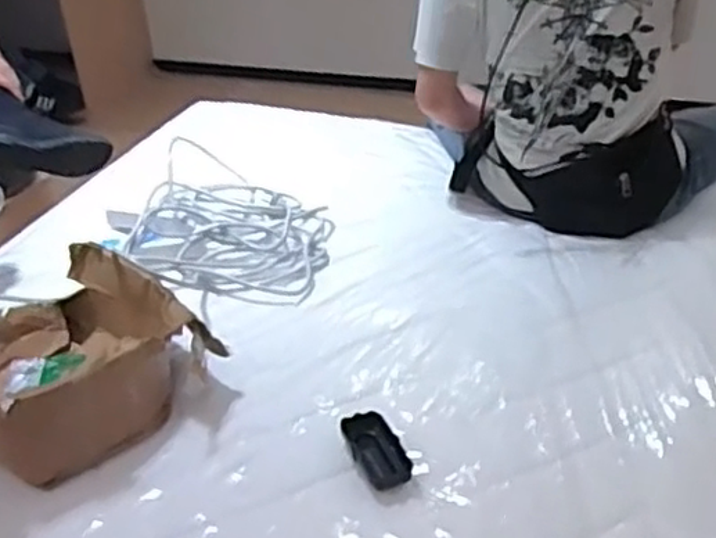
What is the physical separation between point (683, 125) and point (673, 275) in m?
0.47

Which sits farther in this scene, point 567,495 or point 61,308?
point 61,308

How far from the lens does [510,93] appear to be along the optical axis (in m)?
1.38

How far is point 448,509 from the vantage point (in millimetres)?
885

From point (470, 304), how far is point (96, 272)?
514 mm

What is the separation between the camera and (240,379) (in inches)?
43.46

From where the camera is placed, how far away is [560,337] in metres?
1.13

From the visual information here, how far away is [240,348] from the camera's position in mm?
1149

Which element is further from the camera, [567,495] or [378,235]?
[378,235]

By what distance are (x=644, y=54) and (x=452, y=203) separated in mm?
398

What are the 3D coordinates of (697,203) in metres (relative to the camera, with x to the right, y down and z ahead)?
(0.599, -0.113, 1.503)

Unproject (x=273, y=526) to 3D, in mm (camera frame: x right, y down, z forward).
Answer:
(-88, 271, 876)

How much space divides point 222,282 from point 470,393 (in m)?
0.44

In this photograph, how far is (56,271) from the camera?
4.606ft

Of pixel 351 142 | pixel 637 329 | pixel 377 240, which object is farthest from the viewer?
pixel 351 142

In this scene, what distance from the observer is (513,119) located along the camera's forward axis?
1397mm

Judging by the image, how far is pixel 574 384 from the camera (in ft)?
3.40

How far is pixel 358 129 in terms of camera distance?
188.1 cm

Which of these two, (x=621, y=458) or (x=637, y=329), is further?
(x=637, y=329)

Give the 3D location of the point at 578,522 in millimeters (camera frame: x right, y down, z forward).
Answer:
(229, 263, 857)

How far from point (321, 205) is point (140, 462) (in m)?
0.63

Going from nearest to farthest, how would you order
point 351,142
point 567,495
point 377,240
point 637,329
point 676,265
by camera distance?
point 567,495, point 637,329, point 676,265, point 377,240, point 351,142

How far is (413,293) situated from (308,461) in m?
0.37
